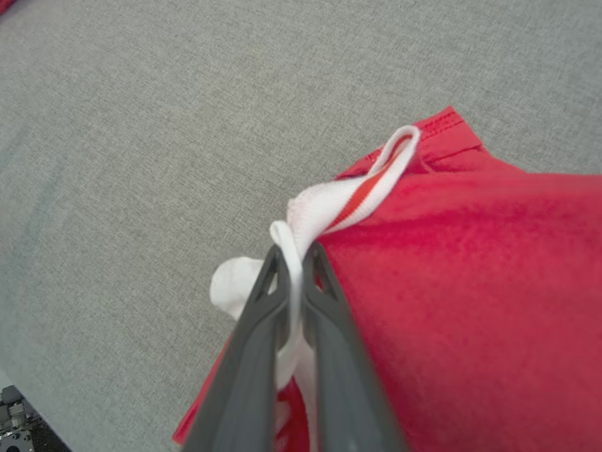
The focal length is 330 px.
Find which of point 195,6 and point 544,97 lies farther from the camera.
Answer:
point 195,6
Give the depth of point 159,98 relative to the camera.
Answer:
8 inches
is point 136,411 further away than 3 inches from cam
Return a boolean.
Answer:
true
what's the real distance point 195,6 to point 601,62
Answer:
10 inches
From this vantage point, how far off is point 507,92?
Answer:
7 inches
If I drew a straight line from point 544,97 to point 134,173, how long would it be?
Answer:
9 inches
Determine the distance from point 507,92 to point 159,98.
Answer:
8 inches
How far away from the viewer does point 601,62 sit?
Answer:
7 inches
